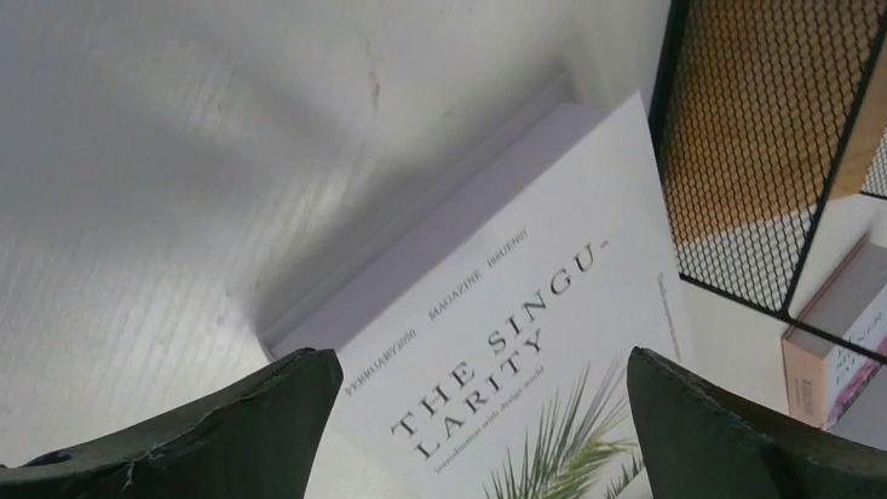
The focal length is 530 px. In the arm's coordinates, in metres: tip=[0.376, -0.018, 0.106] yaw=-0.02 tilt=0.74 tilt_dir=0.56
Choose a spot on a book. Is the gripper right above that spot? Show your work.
Book: pixel (483, 330)
Where the gripper would land: (391, 295)
Error right in the picture: about 0.038 m
Error up in the picture: about -0.026 m
Picture right, in the arm's axes = (cos(yaw), sin(yaw)) = (cos(-0.02), sin(-0.02)) = (1.000, -0.020)
Picture up, in the arm's axes = (-sin(yaw), cos(yaw)) = (0.020, 1.000)
Move = error right * picture right + error up * picture up = 0.038 * (1.000, -0.020) + (-0.026) * (0.020, 1.000) = (0.037, -0.027) m
New position = tip + move = (0.376, -0.018) + (0.037, -0.027) = (0.413, -0.045) m
Length of the move = sqrt(0.037^2 + (-0.027)^2) = 0.046 m
Lined up (within 0.02 m)? 0.046 >= 0.02, so no
